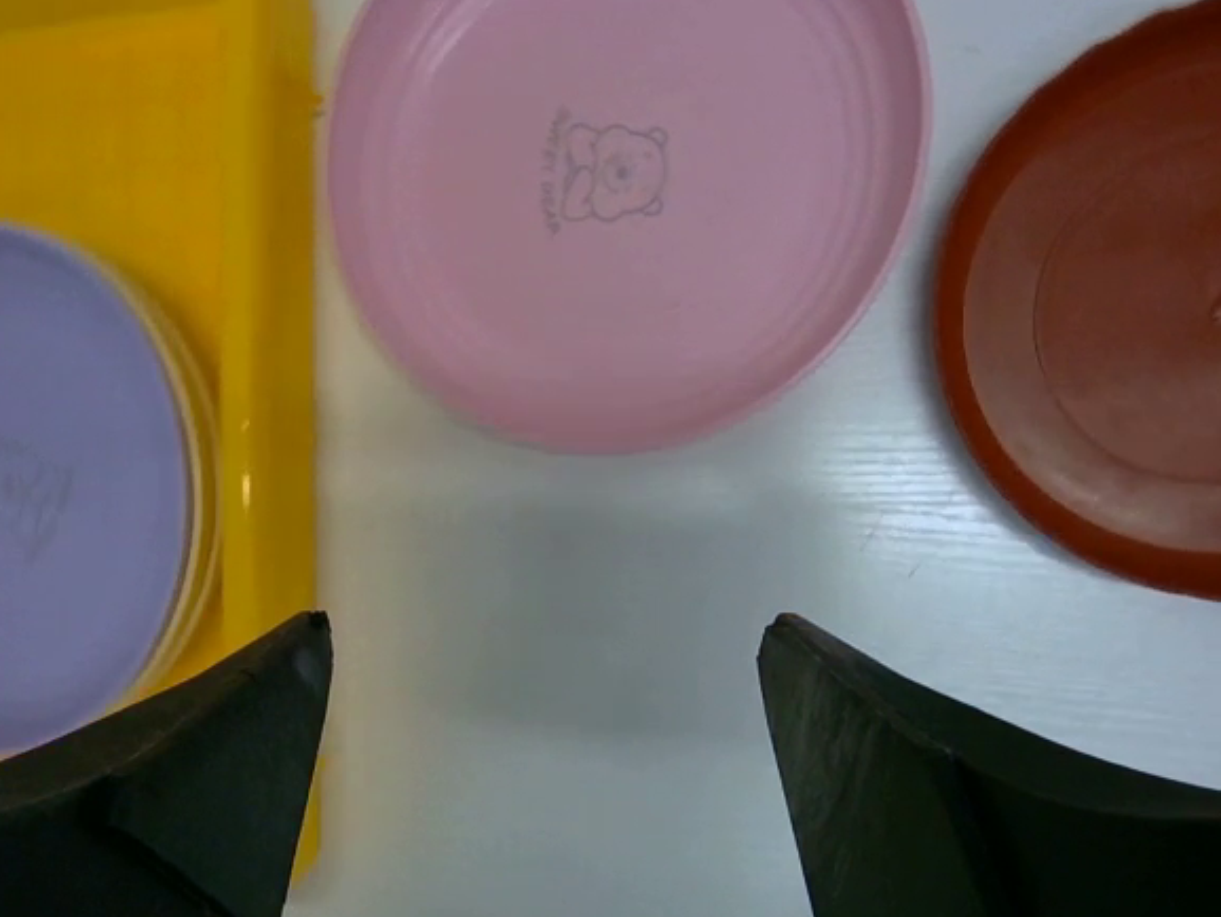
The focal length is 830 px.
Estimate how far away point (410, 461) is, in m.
0.31
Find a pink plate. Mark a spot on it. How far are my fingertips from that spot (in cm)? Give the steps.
Where the fingertips would meet: pixel (544, 632), depth ≈ 14.9 cm
Pink plate: pixel (622, 210), depth ≈ 28.7 cm
Forward = object depth - fingertip depth = 28.7 - 14.9 = 13.8 cm
Right of the fingertips ≈ 2.4 cm
Down from the fingertips ≈ -12.6 cm
Total distance = √(forward² + right² + down²) = √(13.8² + 2.4² + (-12.6)²) = 18.8 cm
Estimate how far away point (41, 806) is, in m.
0.07
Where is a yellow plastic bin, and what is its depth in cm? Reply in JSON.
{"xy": [134, 125], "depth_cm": 33.1}
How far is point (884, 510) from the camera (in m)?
0.27
